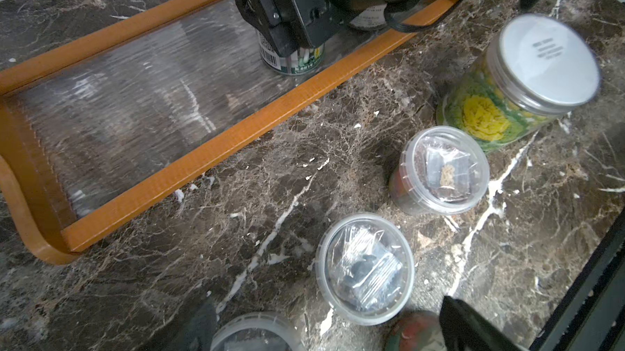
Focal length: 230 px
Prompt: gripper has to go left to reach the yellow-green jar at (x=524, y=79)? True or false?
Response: false

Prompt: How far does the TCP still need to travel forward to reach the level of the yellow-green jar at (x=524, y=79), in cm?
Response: Approx. 12.8 cm.

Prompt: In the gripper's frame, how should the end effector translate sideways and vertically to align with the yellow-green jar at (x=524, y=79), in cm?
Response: 14.9 cm to the right; 7.0 cm up.

